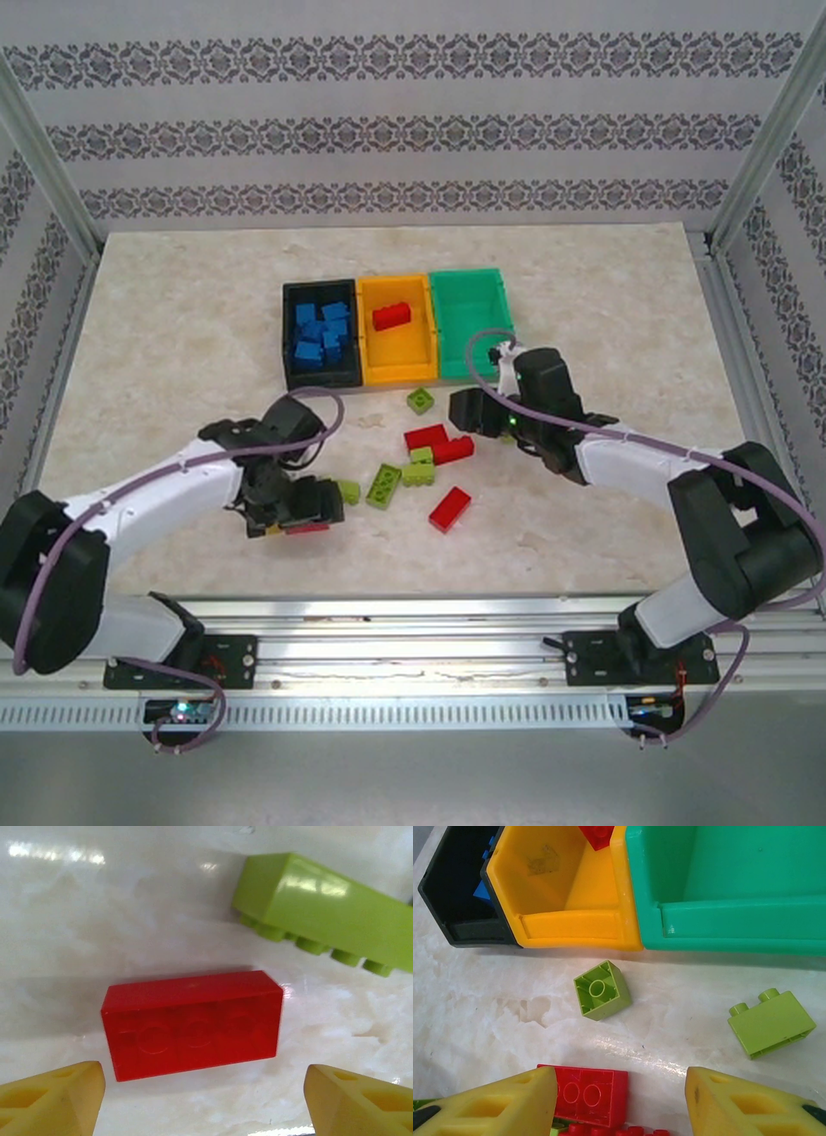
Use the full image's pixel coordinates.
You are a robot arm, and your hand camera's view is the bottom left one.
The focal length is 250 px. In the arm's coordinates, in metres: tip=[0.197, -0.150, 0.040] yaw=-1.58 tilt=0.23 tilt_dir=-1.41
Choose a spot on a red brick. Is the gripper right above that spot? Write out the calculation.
Red brick: pixel (193, 1023)
Spot straight below the gripper: (200, 1064)
Error right in the picture ~ -0.002 m
Error up in the picture ~ 0.019 m
Picture right, in the arm's axes = (cos(yaw), sin(yaw)) = (cos(-1.58), sin(-1.58)) = (-0.009, -1.000)
Picture up, in the arm's axes = (-sin(yaw), cos(yaw)) = (1.000, -0.009)
Move = error right * picture right + error up * picture up = -0.002 * (-0.009, -1.000) + 0.019 * (1.000, -0.009) = (0.019, 0.002) m
Goal = tip + move = (0.197, -0.150) + (0.019, 0.002) = (0.216, -0.148) m
Length of the move = sqrt(0.019**2 + 0.002**2) = 0.019 m
Lined up (within 0.02 m)? 0.019 < 0.02, so yes
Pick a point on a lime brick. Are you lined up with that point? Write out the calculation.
Lime brick: pixel (329, 911)
Spot straight below the gripper: (200, 1064)
Error right in the picture ~ 0.038 m
Error up in the picture ~ 0.058 m
Picture right, in the arm's axes = (cos(yaw), sin(yaw)) = (cos(-1.58), sin(-1.58)) = (-0.009, -1.000)
Picture up, in the arm's axes = (-sin(yaw), cos(yaw)) = (1.000, -0.009)
Move = error right * picture right + error up * picture up = 0.038 * (-0.009, -1.000) + 0.058 * (1.000, -0.009) = (0.058, -0.039) m
Goal = tip + move = (0.197, -0.150) + (0.058, -0.039) = (0.255, -0.189) m
Length of the move = sqrt(0.058**2 + (-0.039)**2) = 0.070 m
Lined up (within 0.02 m)? 0.070 >= 0.02, so no
